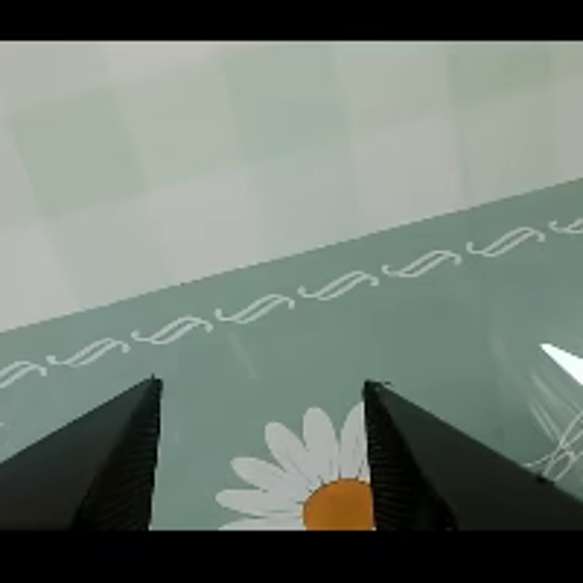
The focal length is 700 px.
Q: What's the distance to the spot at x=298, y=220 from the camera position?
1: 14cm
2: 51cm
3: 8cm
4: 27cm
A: 4
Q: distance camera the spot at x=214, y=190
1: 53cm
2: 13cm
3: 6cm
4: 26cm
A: 4
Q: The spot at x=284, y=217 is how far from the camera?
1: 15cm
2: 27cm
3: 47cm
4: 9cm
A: 2
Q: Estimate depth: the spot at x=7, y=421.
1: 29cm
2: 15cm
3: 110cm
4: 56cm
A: 1
